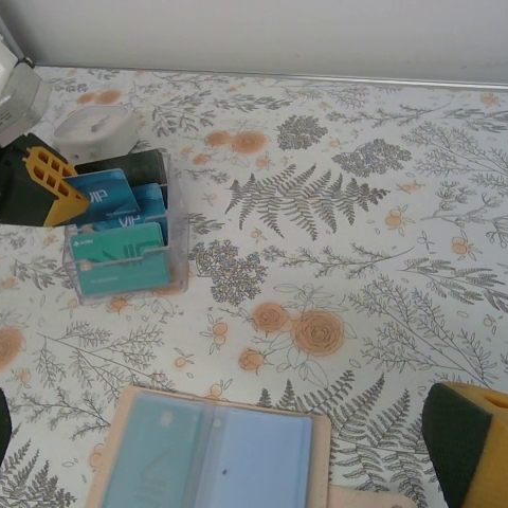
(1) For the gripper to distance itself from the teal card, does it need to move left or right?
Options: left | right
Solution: right
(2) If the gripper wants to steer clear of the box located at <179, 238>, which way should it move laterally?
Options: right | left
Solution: right
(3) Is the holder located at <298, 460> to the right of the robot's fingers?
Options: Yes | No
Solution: Yes
